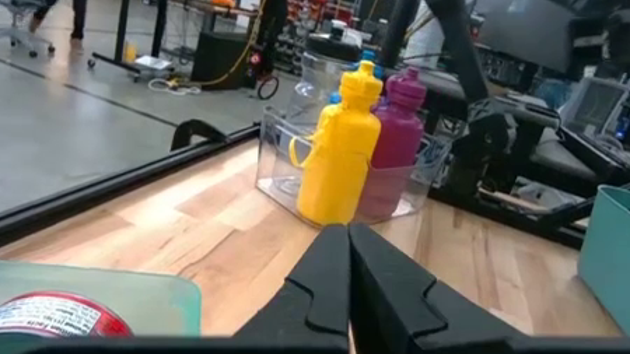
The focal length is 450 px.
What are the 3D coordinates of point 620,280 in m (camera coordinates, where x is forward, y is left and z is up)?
(0.537, -0.358, -0.121)

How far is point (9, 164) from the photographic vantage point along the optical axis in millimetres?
2130

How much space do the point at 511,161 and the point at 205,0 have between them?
3.681m

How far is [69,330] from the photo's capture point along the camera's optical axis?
0.627ft

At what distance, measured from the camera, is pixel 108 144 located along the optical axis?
263.4 cm

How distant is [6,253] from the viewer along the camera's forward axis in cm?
35.3

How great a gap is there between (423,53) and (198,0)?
10.781 ft

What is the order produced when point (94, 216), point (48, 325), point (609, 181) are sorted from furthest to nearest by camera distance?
point (609, 181) > point (94, 216) > point (48, 325)

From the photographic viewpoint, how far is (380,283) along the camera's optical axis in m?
0.076

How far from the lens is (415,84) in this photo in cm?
56.6

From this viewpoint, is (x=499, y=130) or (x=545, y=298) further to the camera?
(x=499, y=130)

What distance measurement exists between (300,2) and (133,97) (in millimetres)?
1895

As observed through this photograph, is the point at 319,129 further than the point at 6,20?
No

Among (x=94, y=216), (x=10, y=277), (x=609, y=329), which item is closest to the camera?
(x=10, y=277)

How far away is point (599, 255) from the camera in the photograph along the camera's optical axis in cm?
57.3

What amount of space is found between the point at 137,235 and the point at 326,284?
0.393m

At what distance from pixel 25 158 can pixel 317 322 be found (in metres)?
2.610

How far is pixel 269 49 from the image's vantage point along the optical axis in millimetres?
4334

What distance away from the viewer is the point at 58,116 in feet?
9.235

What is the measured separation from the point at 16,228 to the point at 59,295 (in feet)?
0.688

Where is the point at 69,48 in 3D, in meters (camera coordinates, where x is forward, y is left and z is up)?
(4.345, 2.418, 1.268)

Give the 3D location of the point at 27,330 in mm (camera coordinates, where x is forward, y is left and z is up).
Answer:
(184, 118, -63)

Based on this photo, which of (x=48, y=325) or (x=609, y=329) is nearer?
(x=48, y=325)
